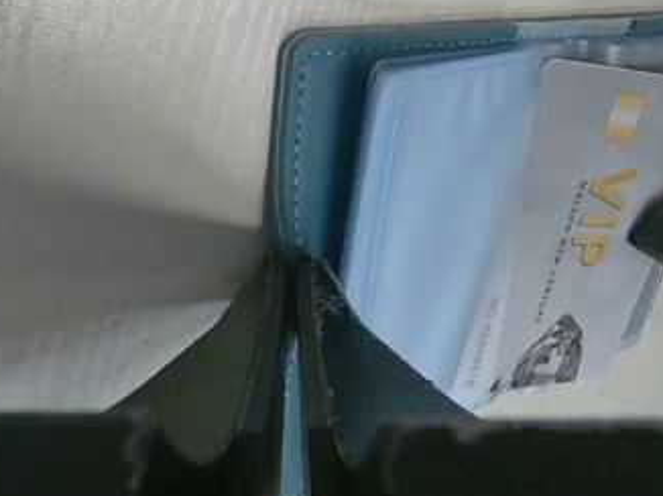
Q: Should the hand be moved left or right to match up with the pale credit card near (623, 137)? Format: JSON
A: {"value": "right"}
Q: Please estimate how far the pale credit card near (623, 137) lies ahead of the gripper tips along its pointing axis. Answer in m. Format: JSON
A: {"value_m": 0.046}
